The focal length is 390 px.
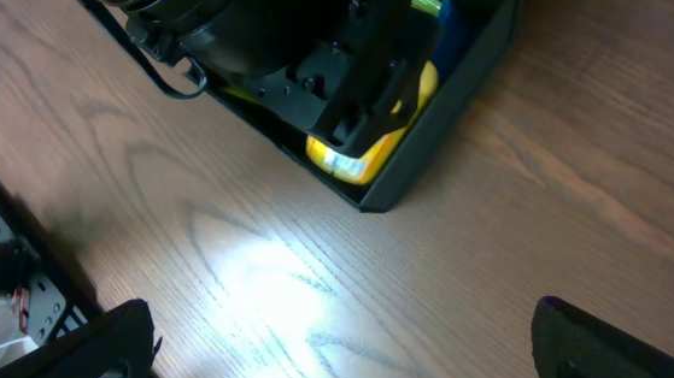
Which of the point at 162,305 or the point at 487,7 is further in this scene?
the point at 162,305

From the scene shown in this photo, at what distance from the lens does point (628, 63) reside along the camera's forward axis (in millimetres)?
291

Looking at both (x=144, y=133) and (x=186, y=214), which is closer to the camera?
(x=186, y=214)

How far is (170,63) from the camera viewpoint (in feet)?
0.438

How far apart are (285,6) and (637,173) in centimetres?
28.6

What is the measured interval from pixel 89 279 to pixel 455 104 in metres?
0.449

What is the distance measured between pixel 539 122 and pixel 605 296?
0.456 feet

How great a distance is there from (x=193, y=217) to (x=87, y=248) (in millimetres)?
159

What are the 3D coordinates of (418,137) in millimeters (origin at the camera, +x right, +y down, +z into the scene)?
(58, -36, 276)

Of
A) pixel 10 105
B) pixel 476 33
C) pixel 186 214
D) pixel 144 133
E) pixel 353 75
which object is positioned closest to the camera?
pixel 353 75

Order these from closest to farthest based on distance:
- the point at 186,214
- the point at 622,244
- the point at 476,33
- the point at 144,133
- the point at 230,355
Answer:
the point at 622,244
the point at 476,33
the point at 230,355
the point at 186,214
the point at 144,133

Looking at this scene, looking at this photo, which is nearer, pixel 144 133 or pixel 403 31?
pixel 403 31

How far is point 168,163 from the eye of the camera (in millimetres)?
432

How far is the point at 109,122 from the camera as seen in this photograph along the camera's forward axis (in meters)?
0.468

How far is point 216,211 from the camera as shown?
40.6cm

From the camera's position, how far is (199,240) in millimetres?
410

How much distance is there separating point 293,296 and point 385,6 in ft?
0.950

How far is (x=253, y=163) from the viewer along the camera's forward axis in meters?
0.395

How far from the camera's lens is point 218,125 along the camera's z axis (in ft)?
1.355

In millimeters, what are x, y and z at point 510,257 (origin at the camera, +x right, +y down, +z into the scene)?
(137, 54, 308)

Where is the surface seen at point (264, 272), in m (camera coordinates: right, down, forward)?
(-0.070, 0.081, 0.381)

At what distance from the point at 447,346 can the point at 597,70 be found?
24.6 cm

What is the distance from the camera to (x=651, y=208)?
27.9 centimetres
